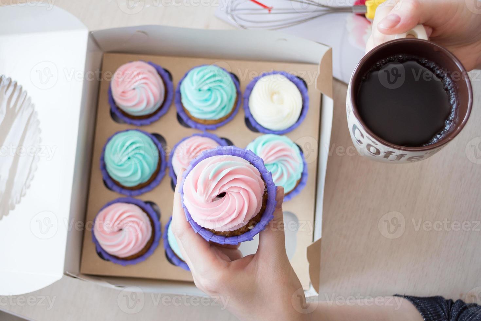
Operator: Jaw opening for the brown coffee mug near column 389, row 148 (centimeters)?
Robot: 8.4
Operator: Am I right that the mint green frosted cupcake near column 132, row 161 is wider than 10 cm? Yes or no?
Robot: No.
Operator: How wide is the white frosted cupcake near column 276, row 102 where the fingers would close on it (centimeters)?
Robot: 6.7
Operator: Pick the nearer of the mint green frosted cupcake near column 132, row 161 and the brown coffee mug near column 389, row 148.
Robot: brown coffee mug
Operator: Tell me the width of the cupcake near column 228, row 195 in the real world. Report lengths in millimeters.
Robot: 68
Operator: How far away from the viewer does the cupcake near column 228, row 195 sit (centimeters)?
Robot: 35.4
